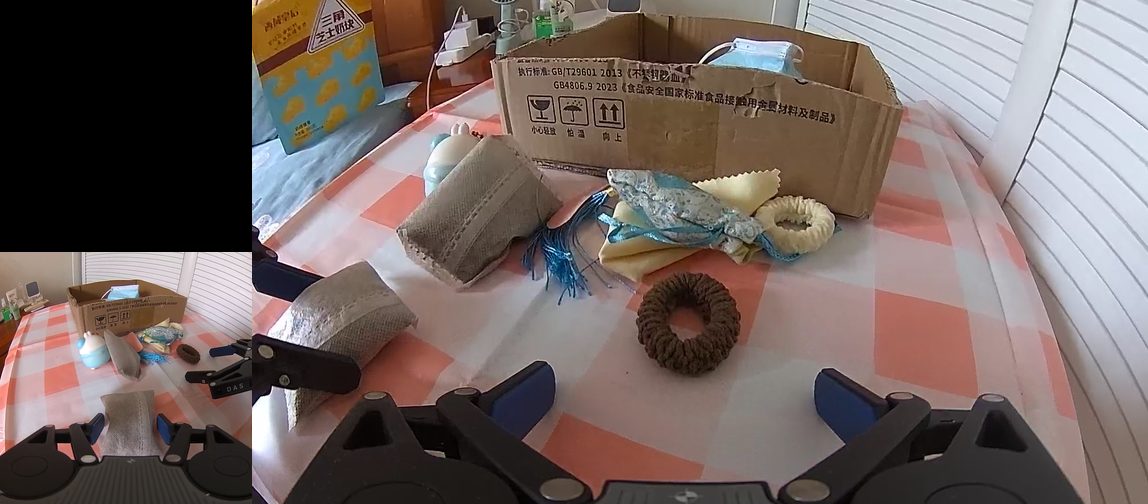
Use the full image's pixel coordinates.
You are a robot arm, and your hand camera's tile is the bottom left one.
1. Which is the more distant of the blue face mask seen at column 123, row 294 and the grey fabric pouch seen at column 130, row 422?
the blue face mask
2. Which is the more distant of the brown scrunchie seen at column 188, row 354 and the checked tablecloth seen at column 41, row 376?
the brown scrunchie
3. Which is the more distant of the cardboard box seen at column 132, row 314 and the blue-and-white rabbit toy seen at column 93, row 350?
the cardboard box
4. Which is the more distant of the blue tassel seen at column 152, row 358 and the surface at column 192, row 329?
the surface at column 192, row 329
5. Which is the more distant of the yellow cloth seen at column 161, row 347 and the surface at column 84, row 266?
the surface at column 84, row 266
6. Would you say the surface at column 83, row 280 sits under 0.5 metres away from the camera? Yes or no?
no
